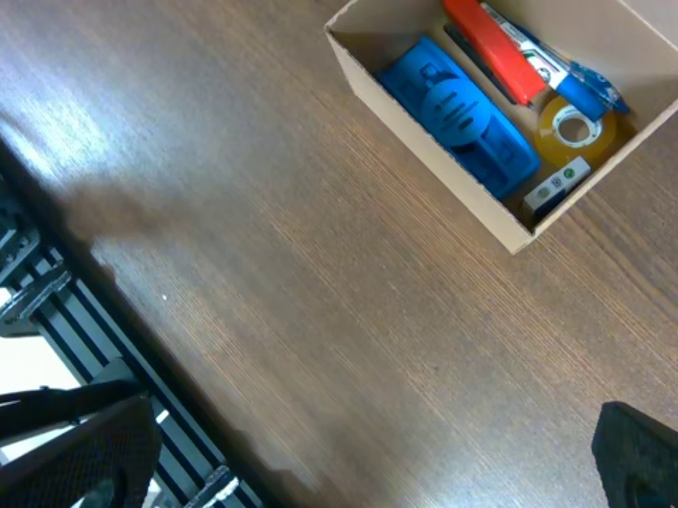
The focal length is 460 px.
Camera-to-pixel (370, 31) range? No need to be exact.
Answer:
33 cm
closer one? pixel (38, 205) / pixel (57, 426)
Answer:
pixel (57, 426)
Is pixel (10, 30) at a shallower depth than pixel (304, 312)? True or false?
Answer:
false
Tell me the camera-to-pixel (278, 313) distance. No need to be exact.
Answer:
39 cm
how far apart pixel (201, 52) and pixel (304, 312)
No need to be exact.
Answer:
26 cm
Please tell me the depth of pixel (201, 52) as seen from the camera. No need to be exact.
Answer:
44 cm
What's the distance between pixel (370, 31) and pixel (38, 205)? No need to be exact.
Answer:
36 cm
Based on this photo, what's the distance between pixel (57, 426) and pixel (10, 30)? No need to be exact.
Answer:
41 cm
